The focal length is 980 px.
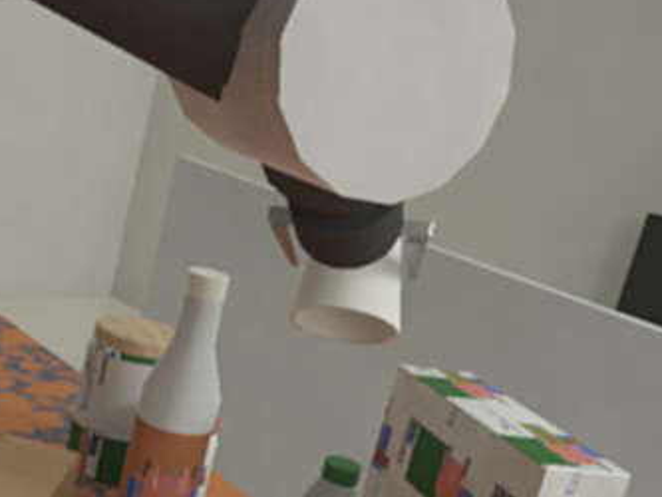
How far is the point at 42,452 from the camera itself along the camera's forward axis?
0.789 meters

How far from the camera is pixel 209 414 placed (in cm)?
71.9

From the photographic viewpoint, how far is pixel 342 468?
2.454 ft

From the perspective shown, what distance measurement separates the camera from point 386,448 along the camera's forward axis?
699 millimetres

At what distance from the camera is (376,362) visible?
1196mm

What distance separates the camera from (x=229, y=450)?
1367 millimetres

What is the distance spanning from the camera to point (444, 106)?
385 mm

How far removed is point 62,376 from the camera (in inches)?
43.07

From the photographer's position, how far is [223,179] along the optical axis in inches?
55.66
